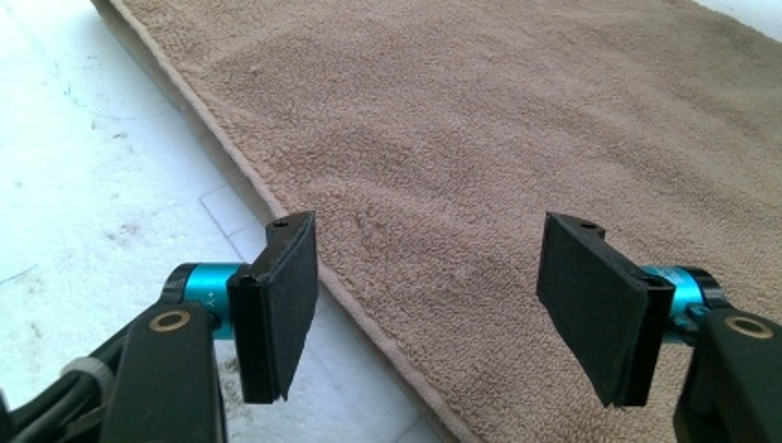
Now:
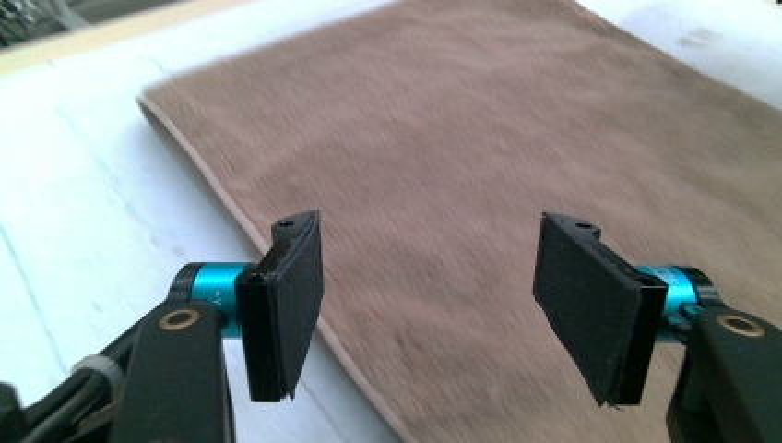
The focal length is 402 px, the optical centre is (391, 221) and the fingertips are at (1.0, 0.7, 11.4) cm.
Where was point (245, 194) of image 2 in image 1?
[195, 74]
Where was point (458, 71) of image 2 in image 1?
out of view
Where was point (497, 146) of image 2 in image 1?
[482, 54]
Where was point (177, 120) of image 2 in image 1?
[128, 1]
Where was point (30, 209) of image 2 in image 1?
out of view
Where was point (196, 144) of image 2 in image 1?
[146, 24]
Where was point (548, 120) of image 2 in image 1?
[537, 34]
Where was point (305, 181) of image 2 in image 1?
[267, 69]
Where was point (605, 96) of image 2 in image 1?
[599, 17]
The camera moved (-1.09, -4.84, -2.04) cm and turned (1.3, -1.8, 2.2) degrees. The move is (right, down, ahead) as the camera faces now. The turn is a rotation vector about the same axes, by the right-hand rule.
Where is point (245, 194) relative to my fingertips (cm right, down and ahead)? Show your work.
Match in image 1: (195, 74)
Lens distortion: small
Without the rotation = (195, 74) rotated by (-1.3, 1.8, -2.2) degrees = (207, 94)
Shift in y = 94 - 194 = -100 px
Pixels from centre = 94 - 221 = -127 px
Depth = (focal length · move down - pixels from centre · move ahead) / shift = (402 · (-4.84) - (-127) · (-2.04)) / (-100) = (-1945.68 - 259.08) / (-100) = -2204.76 / (-100) = 22.0 cm
Right of the camera = (x - centre x) · depth / focal length = (245 - 391) · 22.0 / 402 = -8.0 cm
Down from the camera = (y - centre y) · depth / focal length = (194 - 221) · 22.0 / 402 = -1.5 cm
From the fingertips = (right, down, depth) - fingertips = (-8.0, -1.5, 22.0) - (1.0, 0.7, 11.4) = (-9.0, -2.2, 10.6) cm
Between the fingers? no
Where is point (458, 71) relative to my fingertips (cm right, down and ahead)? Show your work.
Match in image 1: out of view, so can't triangulate
Depth ≈ 30.7 cm
Right of the camera = (x - centre x) · depth / focal length = (458 - 391) · 30.7 / 402 = 5.1 cm
Down from the camera = (y - centre y) · depth / focal length = (71 - 221) · 30.7 / 402 = -11.5 cm
From the fingertips = (right, down, depth) - fingertips = (5.1, -11.5, 30.7) - (1.0, 0.7, 11.4) = (4.1, -12.2, 19.3) cm
Between the fingers? no
